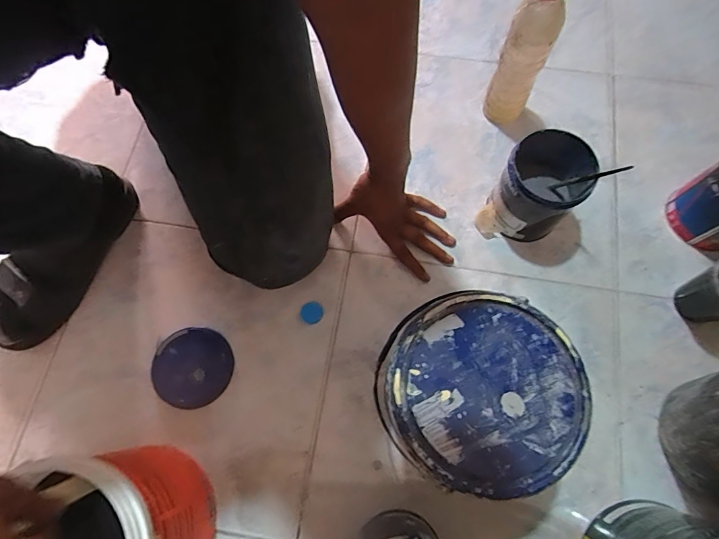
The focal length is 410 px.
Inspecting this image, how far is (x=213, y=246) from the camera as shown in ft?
1.63

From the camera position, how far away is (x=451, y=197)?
0.64m

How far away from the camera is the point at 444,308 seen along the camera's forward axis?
0.39 m

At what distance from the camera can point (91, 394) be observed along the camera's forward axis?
564mm

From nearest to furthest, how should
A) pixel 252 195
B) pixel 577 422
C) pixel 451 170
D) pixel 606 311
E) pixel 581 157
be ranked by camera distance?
1. pixel 577 422
2. pixel 252 195
3. pixel 581 157
4. pixel 606 311
5. pixel 451 170

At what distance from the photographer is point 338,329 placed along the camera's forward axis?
1.935 feet

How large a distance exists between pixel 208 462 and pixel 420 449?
32.7 centimetres

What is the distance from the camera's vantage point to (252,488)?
0.53 m

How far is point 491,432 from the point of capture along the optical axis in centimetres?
35.7

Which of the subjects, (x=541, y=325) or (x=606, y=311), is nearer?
(x=541, y=325)

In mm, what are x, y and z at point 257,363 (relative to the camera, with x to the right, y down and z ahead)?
(-144, 132, 578)

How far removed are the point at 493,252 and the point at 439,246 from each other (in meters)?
0.08

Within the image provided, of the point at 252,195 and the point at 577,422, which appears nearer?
the point at 577,422

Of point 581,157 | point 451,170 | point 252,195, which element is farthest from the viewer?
point 451,170

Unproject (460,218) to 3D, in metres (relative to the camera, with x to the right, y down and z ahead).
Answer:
(0.154, -0.077, 0.625)

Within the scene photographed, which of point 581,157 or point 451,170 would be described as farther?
point 451,170

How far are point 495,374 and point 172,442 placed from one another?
1.416 ft

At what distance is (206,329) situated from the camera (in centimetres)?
58.7

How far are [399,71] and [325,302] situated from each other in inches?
12.82

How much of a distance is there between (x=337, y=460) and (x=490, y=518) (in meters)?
0.20

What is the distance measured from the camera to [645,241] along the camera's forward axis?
23.23 inches

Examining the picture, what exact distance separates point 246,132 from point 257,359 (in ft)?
1.01

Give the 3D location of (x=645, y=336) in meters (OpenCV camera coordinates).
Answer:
(0.386, 0.091, 0.555)
